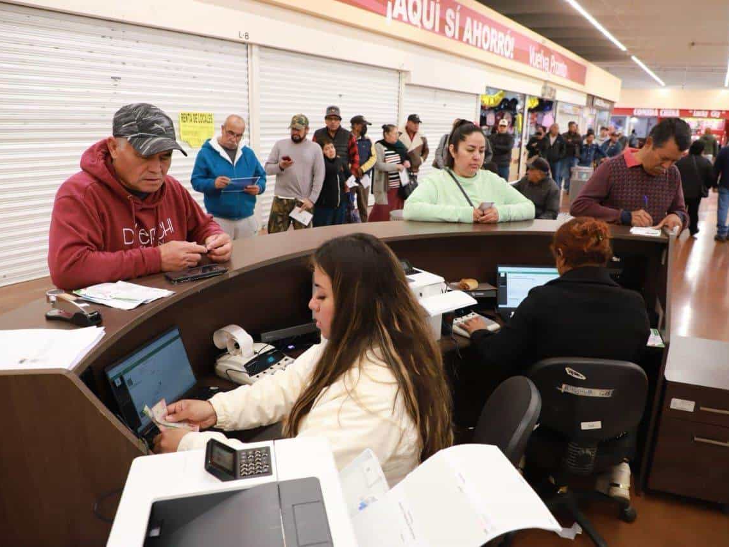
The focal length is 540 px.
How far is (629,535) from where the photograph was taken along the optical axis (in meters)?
2.41

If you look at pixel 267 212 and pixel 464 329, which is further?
pixel 267 212

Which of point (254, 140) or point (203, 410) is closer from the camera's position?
point (203, 410)

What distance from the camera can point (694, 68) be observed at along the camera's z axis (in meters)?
21.1

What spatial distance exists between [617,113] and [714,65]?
445 inches

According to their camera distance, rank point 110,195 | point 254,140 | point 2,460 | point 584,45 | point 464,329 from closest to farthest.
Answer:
point 2,460
point 110,195
point 464,329
point 254,140
point 584,45

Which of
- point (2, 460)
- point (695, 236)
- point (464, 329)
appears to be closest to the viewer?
point (2, 460)

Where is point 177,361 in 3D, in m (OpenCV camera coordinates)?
(-0.66, 0.31, 1.92)

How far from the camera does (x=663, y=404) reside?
2500 mm

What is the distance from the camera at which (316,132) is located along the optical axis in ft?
19.2

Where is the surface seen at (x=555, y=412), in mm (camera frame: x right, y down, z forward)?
(759, 552, 2122)

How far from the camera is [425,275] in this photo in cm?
253

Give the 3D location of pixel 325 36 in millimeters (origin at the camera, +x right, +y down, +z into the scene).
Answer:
(-534, -3213, 7332)

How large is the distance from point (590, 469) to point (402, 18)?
801cm

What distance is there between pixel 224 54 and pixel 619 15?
9825mm

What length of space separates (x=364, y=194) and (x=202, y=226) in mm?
4633

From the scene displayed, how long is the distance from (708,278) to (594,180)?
13.3 ft

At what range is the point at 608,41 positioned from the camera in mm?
16286

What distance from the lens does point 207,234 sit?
7.57 feet

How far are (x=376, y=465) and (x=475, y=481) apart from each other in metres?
0.20

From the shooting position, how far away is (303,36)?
6979mm

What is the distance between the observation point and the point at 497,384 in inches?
121

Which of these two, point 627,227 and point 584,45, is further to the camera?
point 584,45
